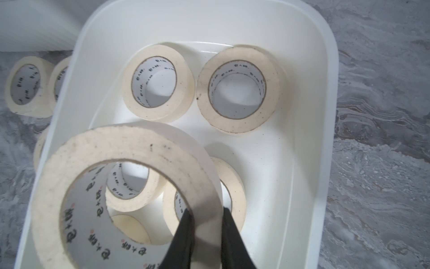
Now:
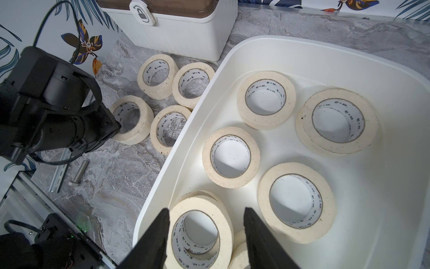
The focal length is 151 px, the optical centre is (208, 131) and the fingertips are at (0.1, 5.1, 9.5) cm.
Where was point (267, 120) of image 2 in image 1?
[160, 113]
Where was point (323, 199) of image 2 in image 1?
[232, 194]
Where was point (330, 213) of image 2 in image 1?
[240, 209]
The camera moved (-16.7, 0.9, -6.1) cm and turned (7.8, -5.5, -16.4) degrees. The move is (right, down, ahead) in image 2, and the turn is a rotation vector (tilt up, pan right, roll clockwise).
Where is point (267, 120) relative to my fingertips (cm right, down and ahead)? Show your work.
In image 1: (160, 113)
Lens distortion: small
With the camera's turn undone = (160, 113) rotated by (-7.8, 5.5, 16.4) degrees = (180, 123)
Parallax in x = 180 - 267 = -87 px
Pixels from centre = 180 - 208 = -28 px
Depth = (focal length * move right - pixels from centre * move ahead) / parallax = (151 * (-16.7) - (-28) * (-6.1)) / (-87) = (-2521.7 - 170.8) / (-87) = -2692.5 / (-87) = 30.9 cm
Right of the camera ~ 12.3 cm
Down from the camera ~ -2.1 cm
Offset = (right, down, depth) - fingertips = (12.3, -2.1, 30.9) - (0.1, 5.1, 9.5) = (12.2, -7.2, 21.4) cm
Between the fingers? no
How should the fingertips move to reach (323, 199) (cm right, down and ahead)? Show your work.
In image 1: (232, 194)
Lens distortion: small
With the camera's turn undone = (232, 194) rotated by (-7.8, 5.5, 16.4) degrees = (226, 228)
Parallax in x = 226 - 323 = -97 px
Pixels from centre = 226 - 208 = 18 px
Depth = (focal length * move right - pixels from centre * move ahead) / parallax = (151 * (-16.7) - 18 * (-6.1)) / (-97) = (-2521.7 - (-109.8)) / (-97) = -2411.9 / (-97) = 24.9 cm
Right of the camera ~ 19.3 cm
Down from the camera ~ 10.4 cm
Offset = (right, down, depth) - fingertips = (19.3, 10.4, 24.9) - (0.1, 5.1, 9.5) = (19.2, 5.3, 15.4) cm
Between the fingers? no
